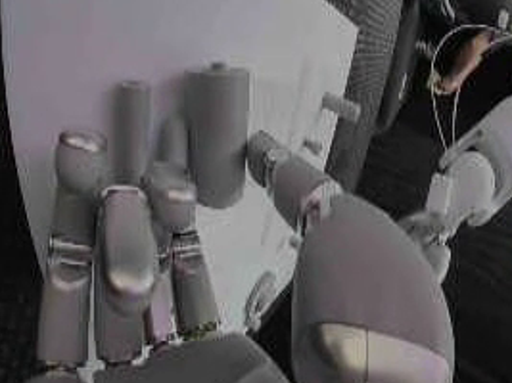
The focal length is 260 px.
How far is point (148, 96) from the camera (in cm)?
10.8
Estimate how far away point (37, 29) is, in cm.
7.5
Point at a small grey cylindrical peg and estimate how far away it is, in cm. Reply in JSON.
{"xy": [215, 129], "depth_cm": 13.1}
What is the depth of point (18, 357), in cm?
11.1
